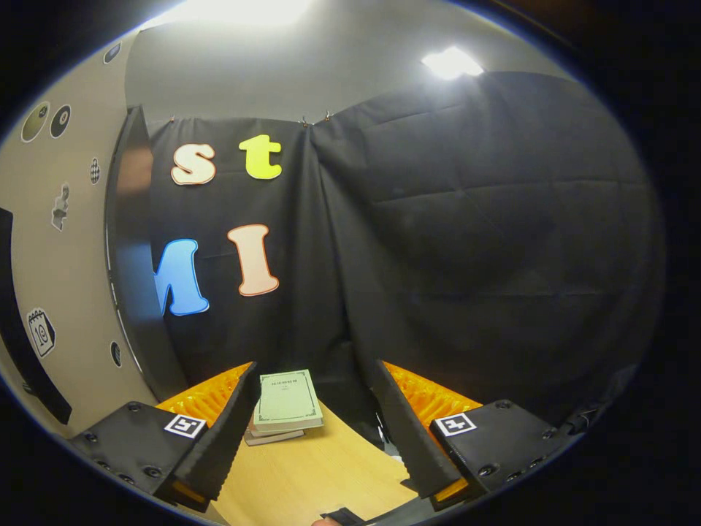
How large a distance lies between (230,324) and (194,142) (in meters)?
0.87

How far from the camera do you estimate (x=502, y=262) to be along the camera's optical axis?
0.57 metres

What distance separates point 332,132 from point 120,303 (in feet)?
3.39

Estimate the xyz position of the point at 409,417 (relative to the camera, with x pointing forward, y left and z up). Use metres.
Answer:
(0.080, -0.029, -0.076)

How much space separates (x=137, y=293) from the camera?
313 mm

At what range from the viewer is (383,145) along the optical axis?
0.75 m

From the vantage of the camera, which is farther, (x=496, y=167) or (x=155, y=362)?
(x=496, y=167)

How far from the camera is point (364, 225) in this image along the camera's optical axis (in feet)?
2.66

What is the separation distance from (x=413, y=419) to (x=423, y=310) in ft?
2.18

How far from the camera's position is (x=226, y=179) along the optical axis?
0.79 m

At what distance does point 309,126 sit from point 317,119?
80 millimetres

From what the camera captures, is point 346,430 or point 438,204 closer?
point 346,430

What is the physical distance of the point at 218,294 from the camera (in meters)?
0.73

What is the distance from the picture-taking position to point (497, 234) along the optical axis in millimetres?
575

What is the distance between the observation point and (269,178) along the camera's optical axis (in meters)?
0.88

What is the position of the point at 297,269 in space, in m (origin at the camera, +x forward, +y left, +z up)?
(0.900, 0.208, -0.028)

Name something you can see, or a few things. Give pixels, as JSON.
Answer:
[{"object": "wooden table", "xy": [315, 482]}, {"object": "door", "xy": [66, 292]}]

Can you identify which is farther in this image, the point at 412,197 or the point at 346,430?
the point at 412,197
